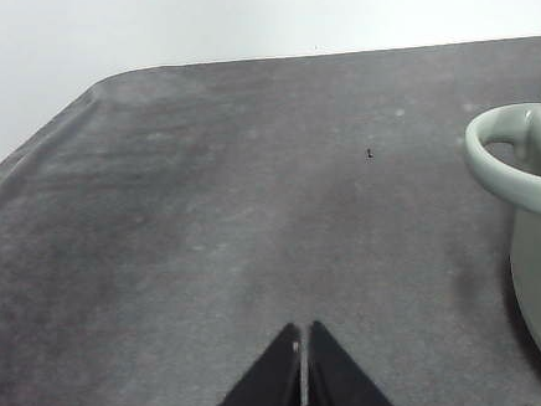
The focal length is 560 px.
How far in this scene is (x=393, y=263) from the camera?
1.134 ft

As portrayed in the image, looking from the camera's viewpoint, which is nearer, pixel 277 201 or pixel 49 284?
pixel 49 284

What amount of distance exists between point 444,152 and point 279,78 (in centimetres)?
28.5

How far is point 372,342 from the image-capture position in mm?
293

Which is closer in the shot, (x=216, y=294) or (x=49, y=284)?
(x=216, y=294)

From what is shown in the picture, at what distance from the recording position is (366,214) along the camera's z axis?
0.399 m

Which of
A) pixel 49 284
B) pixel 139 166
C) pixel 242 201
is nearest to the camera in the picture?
pixel 49 284

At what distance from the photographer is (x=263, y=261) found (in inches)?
14.47

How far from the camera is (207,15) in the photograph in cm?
72.1

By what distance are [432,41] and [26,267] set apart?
1.756 feet

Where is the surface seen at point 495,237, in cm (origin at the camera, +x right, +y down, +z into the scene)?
(14.4, 2.2, 35.3)

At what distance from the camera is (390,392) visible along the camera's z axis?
10.38 inches

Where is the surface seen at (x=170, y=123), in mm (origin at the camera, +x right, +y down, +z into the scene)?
(-105, -84, 604)

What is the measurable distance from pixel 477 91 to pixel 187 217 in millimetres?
329

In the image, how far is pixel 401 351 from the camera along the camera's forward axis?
284 millimetres

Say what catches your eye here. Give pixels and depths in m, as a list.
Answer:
- dark grey table (210, 215): 0.428 m

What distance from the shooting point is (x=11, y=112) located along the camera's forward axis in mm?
826

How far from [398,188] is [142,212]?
0.654 ft
